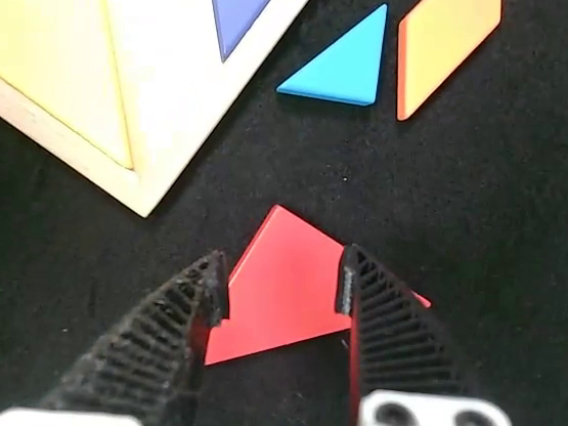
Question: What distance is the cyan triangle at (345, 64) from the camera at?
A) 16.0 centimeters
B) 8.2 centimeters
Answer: A

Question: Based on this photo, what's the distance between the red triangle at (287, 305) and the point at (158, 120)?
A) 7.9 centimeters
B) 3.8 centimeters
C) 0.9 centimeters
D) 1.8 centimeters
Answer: A

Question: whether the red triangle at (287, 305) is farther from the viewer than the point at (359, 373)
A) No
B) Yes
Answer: B

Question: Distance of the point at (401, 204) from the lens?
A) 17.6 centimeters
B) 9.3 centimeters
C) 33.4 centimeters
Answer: A

